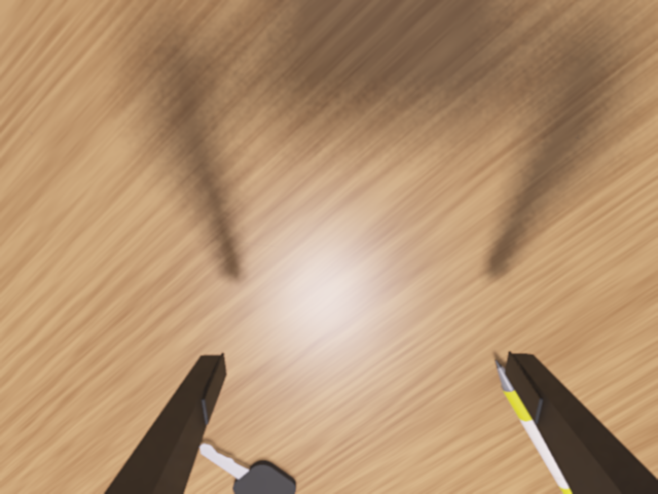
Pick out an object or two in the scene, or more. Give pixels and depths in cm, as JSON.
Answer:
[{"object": "pen", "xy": [531, 428], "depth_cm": 18.1}, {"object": "key", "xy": [252, 474], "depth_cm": 19.8}]

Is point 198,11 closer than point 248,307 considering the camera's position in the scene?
Yes

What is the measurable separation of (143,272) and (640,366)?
21.9 cm

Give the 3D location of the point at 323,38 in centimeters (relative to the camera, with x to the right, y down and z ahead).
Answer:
(-0.2, -7.0, 13.5)

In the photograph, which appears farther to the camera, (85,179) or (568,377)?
(568,377)

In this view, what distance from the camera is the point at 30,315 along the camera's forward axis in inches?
6.78

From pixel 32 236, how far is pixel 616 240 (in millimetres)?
232

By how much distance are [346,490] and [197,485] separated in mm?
76

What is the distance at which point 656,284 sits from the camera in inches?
6.47

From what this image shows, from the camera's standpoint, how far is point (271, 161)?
0.489 feet

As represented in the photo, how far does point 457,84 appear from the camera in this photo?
140 millimetres

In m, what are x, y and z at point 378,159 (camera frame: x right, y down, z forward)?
(0.018, -0.033, 0.148)

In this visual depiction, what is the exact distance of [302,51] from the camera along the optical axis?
137 millimetres

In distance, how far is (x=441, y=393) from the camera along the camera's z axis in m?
0.18

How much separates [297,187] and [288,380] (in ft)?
0.29

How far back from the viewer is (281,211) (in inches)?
6.12

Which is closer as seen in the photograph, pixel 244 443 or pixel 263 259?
pixel 263 259

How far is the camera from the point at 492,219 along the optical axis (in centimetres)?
15.6
